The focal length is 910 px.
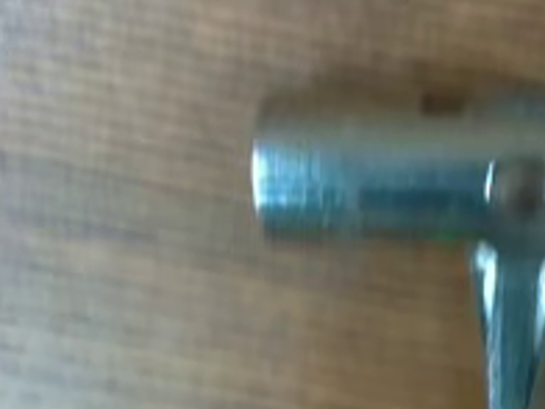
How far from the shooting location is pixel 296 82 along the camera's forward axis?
104mm

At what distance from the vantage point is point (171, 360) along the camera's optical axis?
11.6 centimetres

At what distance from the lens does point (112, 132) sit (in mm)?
110

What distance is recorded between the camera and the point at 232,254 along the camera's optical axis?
110mm

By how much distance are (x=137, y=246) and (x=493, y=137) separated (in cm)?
4.8

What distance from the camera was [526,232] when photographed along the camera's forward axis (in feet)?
0.280

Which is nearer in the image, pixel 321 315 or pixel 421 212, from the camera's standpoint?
pixel 421 212

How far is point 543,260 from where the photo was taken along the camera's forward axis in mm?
88

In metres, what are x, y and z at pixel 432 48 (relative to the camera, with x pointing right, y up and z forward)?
(0.018, 0.017, 0.099)

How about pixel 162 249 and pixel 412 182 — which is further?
pixel 162 249

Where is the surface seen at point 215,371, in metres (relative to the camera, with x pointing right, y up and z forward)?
(-0.006, -0.021, 0.115)

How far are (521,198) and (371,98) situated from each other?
0.025 m

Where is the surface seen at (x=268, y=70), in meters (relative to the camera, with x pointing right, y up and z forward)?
(0.000, 0.015, 0.104)

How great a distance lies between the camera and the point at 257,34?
0.104m

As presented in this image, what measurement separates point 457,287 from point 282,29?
35 mm

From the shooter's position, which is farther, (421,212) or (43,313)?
(43,313)

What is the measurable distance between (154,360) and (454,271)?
0.128 feet

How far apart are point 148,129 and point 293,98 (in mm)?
17

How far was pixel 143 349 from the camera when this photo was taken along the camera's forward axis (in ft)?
0.382

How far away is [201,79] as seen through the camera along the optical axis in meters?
0.106

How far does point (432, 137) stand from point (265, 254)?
3.1 centimetres
